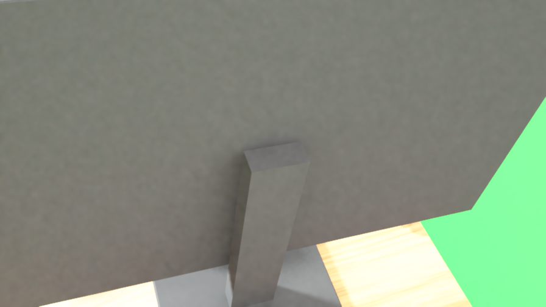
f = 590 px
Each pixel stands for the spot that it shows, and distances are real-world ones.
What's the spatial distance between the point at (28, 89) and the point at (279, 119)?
Roughly 20.4 centimetres.

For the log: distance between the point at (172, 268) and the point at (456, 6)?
Roughly 39.6 centimetres.

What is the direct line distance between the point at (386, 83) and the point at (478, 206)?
Roughly 154.2 centimetres.

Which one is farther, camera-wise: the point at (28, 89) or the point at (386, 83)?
The point at (386, 83).

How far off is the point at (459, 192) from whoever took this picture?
Roughly 72.7 centimetres.

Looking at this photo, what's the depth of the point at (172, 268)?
Roughly 64.6 centimetres.

